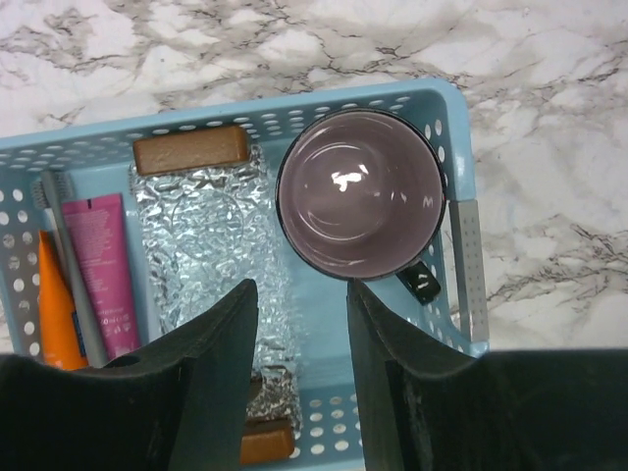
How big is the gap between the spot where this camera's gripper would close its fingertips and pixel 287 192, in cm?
6.8

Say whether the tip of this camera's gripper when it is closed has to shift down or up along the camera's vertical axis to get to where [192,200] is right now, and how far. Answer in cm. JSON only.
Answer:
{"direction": "up", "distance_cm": 4.0}

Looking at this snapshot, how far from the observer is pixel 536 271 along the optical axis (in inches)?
11.67

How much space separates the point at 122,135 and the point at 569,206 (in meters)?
0.312

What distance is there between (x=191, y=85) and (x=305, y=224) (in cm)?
12.8

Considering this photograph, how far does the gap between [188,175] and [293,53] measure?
12.8 centimetres

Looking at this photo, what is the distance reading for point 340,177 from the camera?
275 millimetres

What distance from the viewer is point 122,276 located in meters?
0.273

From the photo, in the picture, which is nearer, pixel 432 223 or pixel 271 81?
pixel 432 223

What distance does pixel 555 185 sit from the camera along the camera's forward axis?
0.948 ft

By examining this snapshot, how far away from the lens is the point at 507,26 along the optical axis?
27.4 centimetres

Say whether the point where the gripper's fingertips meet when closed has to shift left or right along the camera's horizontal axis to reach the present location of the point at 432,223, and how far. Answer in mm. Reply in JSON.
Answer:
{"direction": "right", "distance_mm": 67}

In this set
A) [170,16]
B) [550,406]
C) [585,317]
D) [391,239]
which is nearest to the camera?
[550,406]

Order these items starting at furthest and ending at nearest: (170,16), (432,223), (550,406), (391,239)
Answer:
(170,16) → (391,239) → (432,223) → (550,406)

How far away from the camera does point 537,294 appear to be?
29.9cm

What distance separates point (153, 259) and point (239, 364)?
123mm

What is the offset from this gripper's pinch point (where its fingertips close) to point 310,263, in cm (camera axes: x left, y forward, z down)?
(-0.2, 5.1, -0.6)

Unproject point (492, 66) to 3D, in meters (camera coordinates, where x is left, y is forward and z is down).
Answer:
(-0.127, 0.277, -0.125)

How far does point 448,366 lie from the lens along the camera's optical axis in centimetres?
6.7

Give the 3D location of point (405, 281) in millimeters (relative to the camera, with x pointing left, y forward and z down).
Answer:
(-50, 217, 24)

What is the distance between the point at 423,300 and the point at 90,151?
0.216 m

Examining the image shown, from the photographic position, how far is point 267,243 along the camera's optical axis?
215 millimetres

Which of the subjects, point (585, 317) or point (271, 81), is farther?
point (585, 317)

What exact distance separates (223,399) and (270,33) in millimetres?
255

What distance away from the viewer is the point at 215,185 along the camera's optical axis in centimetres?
21.0

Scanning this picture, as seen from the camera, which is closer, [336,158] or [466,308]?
[466,308]

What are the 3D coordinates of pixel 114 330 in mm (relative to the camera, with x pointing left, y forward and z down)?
(141, 265, 64)
